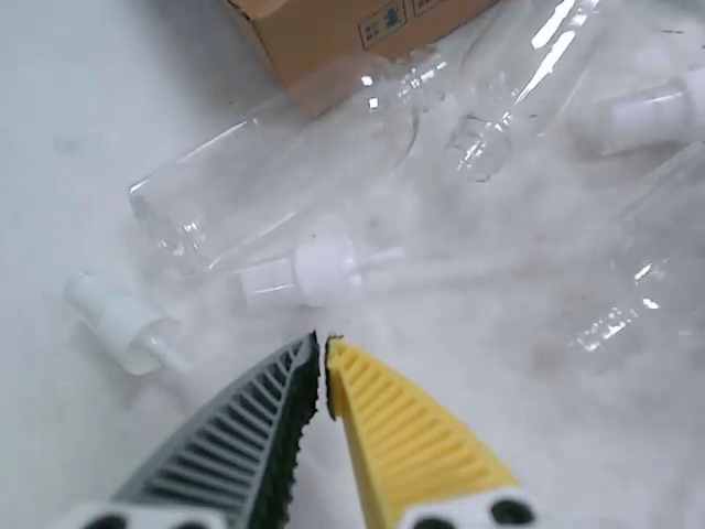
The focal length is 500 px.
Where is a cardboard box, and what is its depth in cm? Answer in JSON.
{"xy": [300, 35], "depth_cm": 19.1}
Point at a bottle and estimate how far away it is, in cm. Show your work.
Position in the image: (248, 187)
Edges: (152, 245), (448, 65)
Apparent size = √((448 - 152)² + (245 - 65)²) = 346 px
Actual size ≈ 14.7 cm
Depth = focal length × actual size / apparent size = 500 × 14.7 / 346 = 21.2 cm
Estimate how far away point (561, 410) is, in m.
0.15
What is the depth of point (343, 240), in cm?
17.7
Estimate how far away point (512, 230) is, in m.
0.18
